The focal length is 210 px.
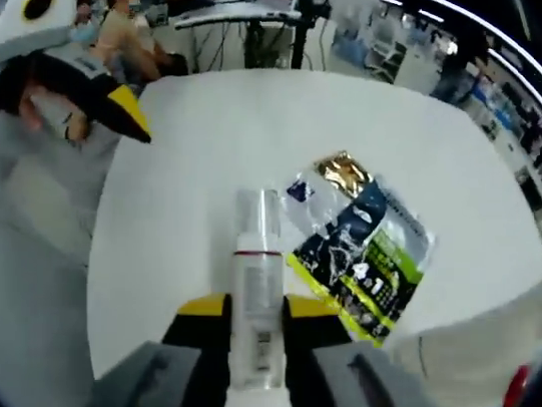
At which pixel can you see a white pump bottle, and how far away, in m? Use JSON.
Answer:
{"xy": [258, 289], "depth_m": 0.100}

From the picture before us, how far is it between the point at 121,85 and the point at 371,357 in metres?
0.207

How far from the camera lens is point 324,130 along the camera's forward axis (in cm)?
27.9

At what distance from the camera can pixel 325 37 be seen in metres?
1.342

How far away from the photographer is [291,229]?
19.0 cm

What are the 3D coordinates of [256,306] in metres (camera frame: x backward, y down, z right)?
(-0.097, 0.052, -0.007)

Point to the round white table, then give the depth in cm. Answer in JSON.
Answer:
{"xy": [191, 143], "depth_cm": 24.2}

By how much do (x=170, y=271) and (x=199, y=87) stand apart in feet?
1.060

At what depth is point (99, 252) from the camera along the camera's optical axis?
0.154 metres

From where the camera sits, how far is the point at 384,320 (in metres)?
0.144

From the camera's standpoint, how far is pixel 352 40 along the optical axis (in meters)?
2.313

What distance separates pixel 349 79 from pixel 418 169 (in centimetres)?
29.3

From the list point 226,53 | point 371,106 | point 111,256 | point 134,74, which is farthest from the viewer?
point 226,53

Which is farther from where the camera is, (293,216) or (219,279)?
(293,216)

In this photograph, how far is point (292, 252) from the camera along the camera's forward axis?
0.178 m

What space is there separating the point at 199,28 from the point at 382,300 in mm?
1882

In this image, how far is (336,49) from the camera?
8.527 ft

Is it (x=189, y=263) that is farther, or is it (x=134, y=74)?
(x=134, y=74)

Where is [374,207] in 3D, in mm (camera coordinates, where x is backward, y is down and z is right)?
(-209, 4, 112)
